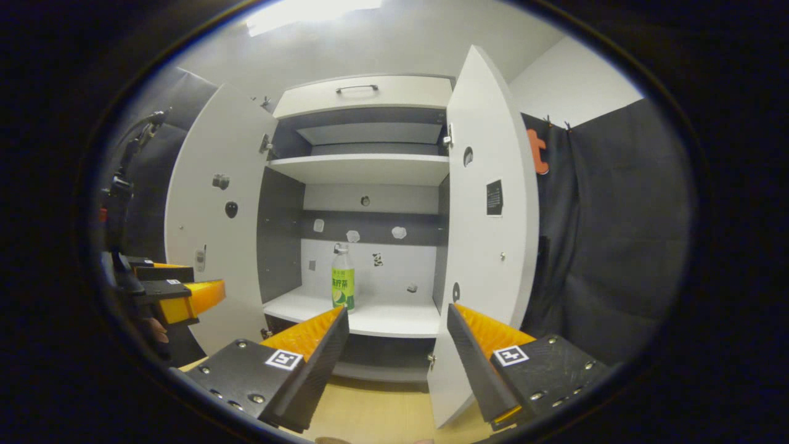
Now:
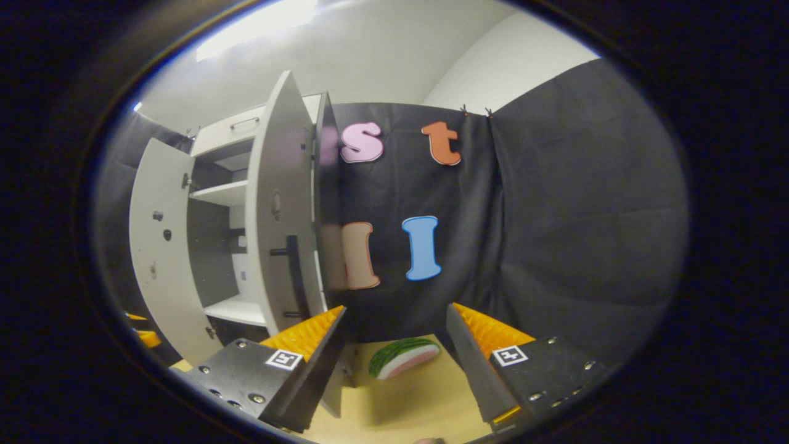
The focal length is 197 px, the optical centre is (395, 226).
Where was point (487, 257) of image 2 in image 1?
[558, 267]
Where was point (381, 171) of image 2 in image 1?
hidden
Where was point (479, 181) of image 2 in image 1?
[562, 194]
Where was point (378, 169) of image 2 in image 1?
hidden
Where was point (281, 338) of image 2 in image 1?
on the gripper
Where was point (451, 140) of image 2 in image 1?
[541, 150]
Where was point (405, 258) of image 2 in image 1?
hidden
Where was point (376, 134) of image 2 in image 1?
hidden
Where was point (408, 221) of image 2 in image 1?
hidden
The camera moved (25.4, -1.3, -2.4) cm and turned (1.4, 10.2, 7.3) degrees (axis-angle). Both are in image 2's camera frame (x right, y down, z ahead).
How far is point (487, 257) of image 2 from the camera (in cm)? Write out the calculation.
Match in image 1: (558, 267)
Lens distortion: too large to triangulate
Depth ~ 87.5 cm
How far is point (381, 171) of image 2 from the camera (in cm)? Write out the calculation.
Match in image 1: hidden, so can't triangulate
Depth ~ 81.3 cm
